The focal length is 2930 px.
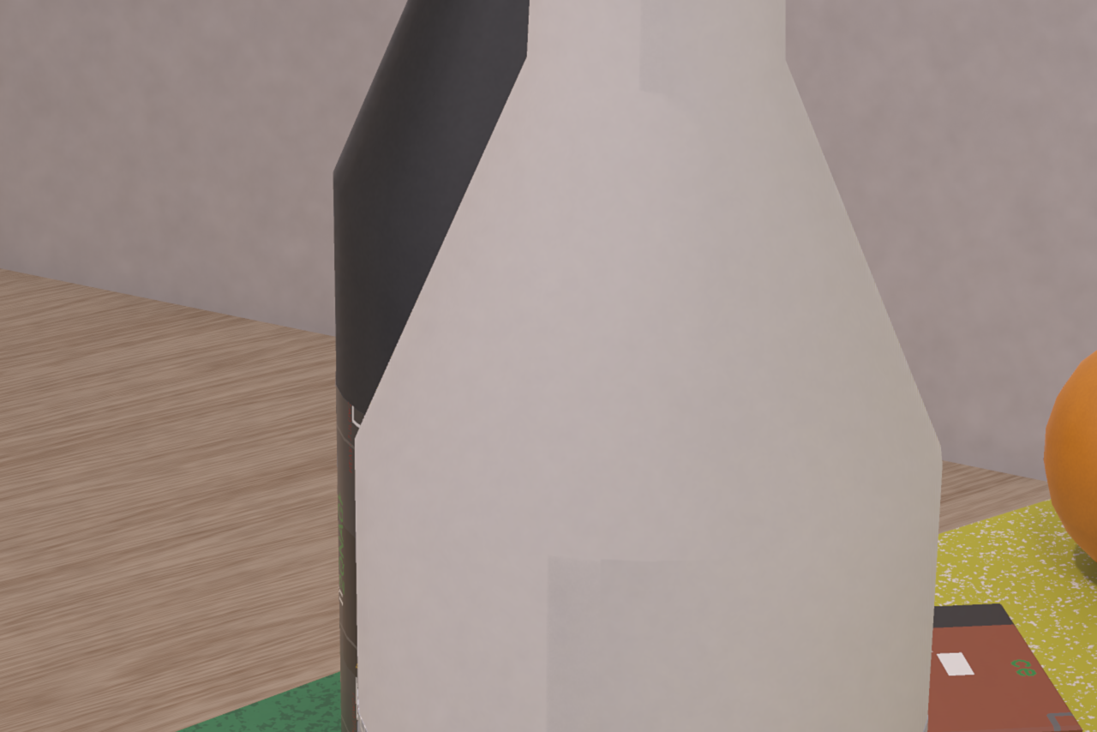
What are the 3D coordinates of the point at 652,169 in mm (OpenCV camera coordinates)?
(12, -23, 347)

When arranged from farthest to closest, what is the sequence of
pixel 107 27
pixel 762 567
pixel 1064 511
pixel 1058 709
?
pixel 107 27 > pixel 1064 511 > pixel 1058 709 > pixel 762 567

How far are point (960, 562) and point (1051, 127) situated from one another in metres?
2.27

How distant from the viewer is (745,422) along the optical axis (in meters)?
0.35

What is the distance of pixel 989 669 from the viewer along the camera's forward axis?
68.6 centimetres

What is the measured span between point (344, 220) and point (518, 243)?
13.7 centimetres

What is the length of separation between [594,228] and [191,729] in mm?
309

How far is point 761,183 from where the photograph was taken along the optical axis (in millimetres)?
351

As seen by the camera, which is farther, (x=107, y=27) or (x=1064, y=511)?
(x=107, y=27)

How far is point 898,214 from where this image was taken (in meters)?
3.14

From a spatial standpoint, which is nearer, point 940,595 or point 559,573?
point 559,573

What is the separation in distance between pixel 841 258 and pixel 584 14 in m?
0.04

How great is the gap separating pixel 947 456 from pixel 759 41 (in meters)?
2.88

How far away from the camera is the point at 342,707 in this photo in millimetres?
523

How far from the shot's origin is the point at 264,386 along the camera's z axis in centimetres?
340.1

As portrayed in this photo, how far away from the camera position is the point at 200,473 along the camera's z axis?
123.74 inches

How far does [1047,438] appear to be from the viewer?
79.0cm

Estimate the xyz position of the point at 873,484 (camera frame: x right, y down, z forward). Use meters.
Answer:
(0.039, 0.014, 0.356)

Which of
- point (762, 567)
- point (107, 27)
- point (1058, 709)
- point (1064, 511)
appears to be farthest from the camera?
point (107, 27)

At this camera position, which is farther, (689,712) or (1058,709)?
(1058,709)

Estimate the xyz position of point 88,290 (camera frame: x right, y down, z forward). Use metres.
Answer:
(-0.585, -0.096, 3.727)

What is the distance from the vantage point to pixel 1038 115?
3.03 metres

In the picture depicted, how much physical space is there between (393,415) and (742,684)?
55 mm
